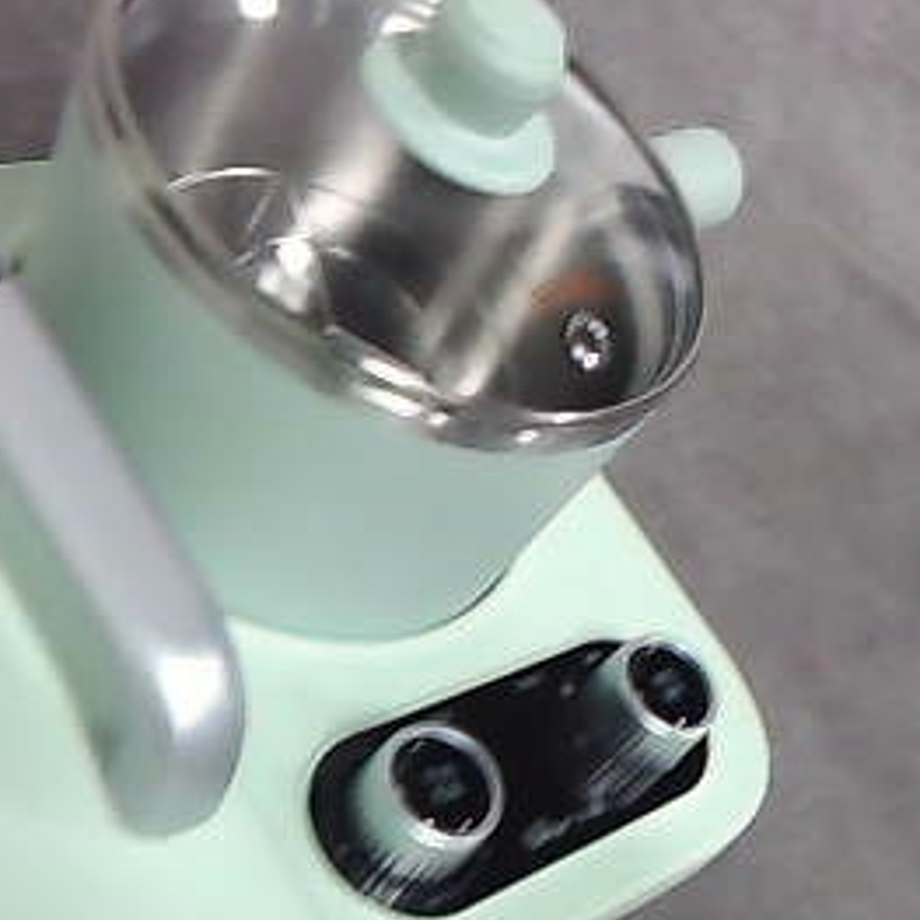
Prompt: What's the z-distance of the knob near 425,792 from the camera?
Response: 14.4 inches

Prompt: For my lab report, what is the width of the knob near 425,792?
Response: 1.4 inches

